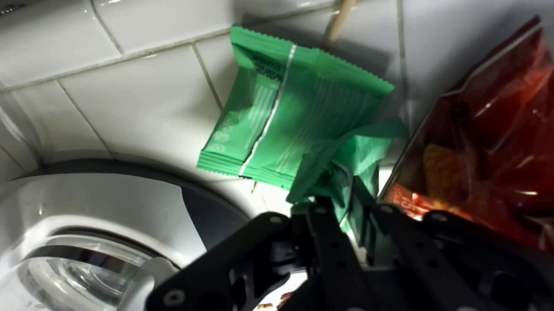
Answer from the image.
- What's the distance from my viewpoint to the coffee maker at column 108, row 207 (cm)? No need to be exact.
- 23 centimetres
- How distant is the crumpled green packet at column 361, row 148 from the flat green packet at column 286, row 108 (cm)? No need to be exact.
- 4 centimetres
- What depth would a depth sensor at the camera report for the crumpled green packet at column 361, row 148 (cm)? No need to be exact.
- 16 centimetres
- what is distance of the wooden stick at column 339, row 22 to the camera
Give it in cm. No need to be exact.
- 15 centimetres
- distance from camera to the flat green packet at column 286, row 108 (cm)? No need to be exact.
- 17 centimetres
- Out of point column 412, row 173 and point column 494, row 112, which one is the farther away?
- point column 412, row 173
